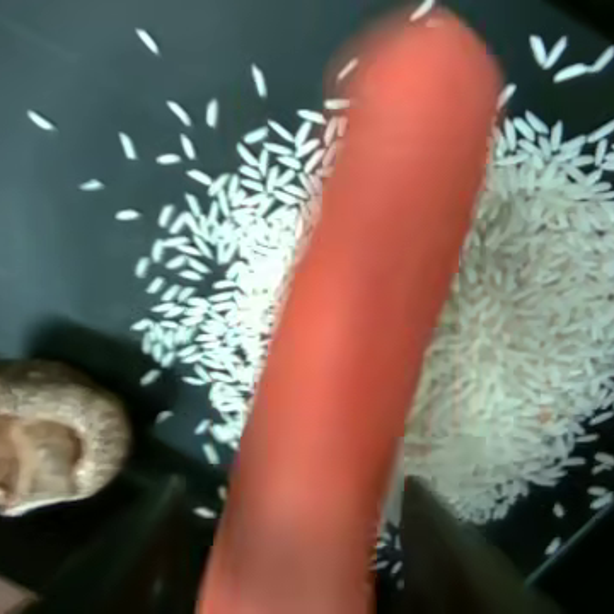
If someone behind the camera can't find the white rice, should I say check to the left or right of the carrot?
right
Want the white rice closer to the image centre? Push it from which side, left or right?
right
